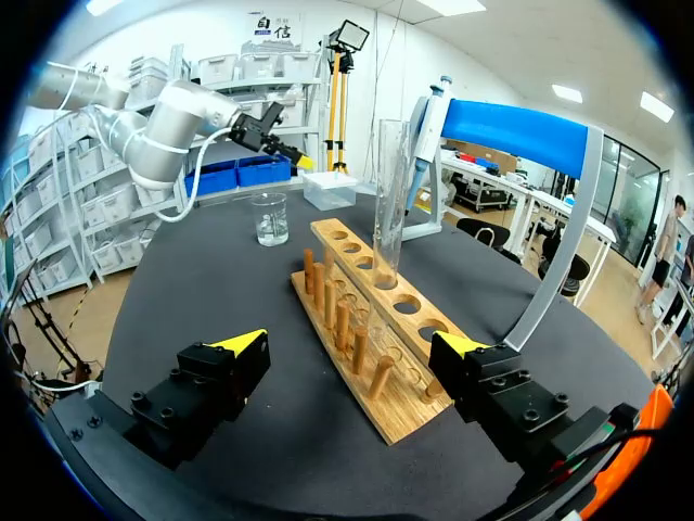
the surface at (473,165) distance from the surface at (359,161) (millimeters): 1306
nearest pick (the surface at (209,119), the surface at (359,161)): surface at (209,119)
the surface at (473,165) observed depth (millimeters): 1700
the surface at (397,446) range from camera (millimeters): 133
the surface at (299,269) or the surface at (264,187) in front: surface at (299,269)
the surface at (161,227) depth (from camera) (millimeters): 459
